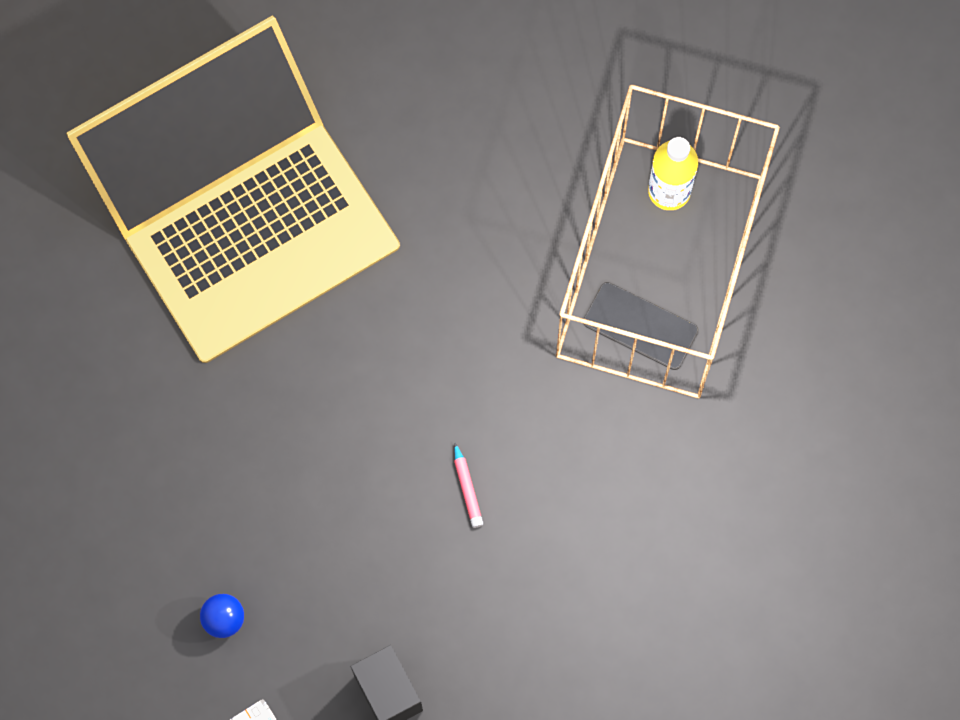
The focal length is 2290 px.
1. How much distance separates the camera from the box near <387, 686>? Tell me briefly.
The depth is 9.8 feet.
2. dist the marker near <467, 489> to the phone near <642, 322>? Tell me briefly.
I'd say 1.1 feet.
3. Report the depth value at the bottle near <672, 174>. Tell me briefly.
10.3 feet from the camera.
4. So how far away from us is the spot at <77, 636> in this picture? Tell me briefly.
The depth is 10.2 feet.
5. Is the marker near <467, 489> at less than 20 feet from the camera? (Y/N)
Y
